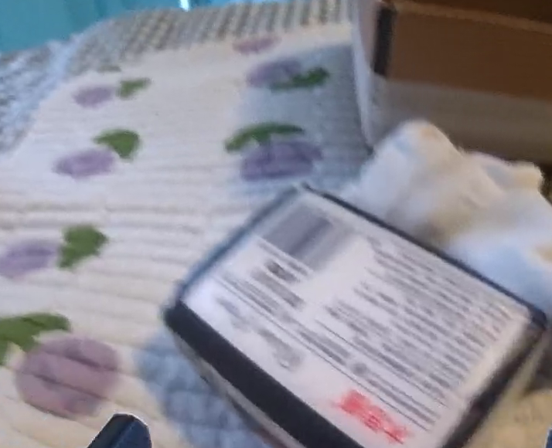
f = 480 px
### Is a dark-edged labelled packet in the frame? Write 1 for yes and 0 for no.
1

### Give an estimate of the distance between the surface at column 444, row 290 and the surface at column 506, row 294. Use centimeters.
The vector from the surface at column 444, row 290 to the surface at column 506, row 294 has a length of 2.0 centimetres.

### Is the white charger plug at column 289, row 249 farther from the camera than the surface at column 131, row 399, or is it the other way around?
I can't answer that: there isn't a white charger plug in the photo.

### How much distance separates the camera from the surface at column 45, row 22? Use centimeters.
The range from the camera to the surface at column 45, row 22 is 120.9 centimetres.

